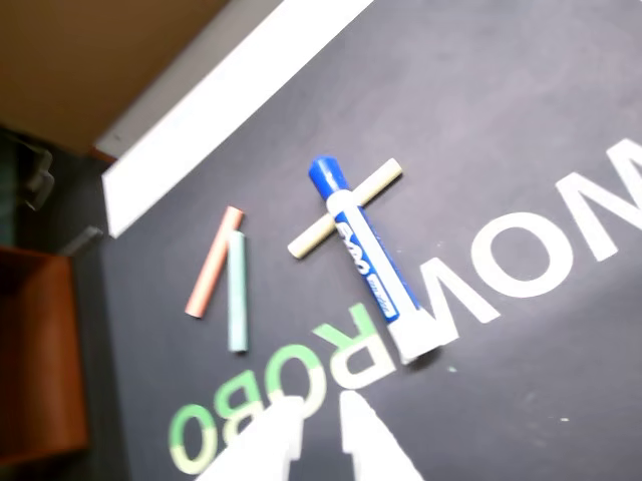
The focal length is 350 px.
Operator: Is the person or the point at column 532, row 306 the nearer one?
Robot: Not in the image
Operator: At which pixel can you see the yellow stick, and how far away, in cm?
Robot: column 375, row 181, 19.8 centimetres
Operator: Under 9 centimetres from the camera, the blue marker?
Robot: Nope
